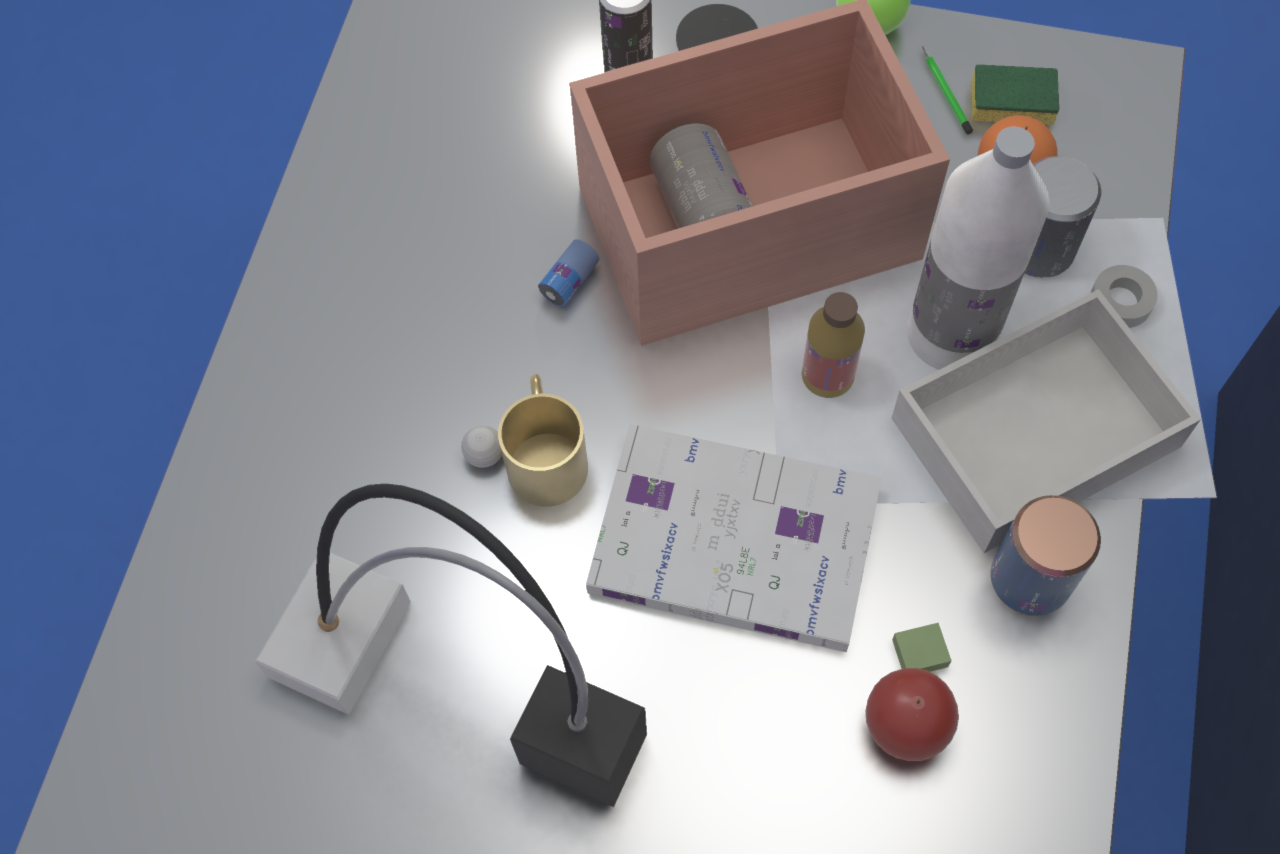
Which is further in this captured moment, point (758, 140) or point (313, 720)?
point (758, 140)

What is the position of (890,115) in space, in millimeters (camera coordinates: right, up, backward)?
(241, 299, -1461)

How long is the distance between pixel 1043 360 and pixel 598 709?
0.57 meters

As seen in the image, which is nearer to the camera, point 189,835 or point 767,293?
point 189,835

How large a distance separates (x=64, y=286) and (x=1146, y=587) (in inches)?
67.05

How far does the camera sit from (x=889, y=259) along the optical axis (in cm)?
151.0

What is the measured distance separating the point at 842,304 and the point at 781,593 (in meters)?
0.26

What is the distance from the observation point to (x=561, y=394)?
147.6cm

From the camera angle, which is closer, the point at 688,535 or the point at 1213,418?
the point at 688,535

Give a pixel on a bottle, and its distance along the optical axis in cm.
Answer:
[978,251], 128.6 cm

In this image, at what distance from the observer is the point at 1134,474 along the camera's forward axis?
56.12 inches

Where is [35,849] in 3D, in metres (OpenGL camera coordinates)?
(-0.515, -0.360, -1.297)

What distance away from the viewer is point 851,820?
1.29 meters

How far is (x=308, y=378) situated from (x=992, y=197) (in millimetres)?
675

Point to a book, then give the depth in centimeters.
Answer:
(735, 537), 138.0 centimeters

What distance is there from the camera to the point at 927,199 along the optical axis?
1430 millimetres

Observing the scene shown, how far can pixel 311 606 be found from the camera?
1333 millimetres

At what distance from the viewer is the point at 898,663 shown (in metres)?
1.35

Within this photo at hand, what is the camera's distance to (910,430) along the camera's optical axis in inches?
56.06
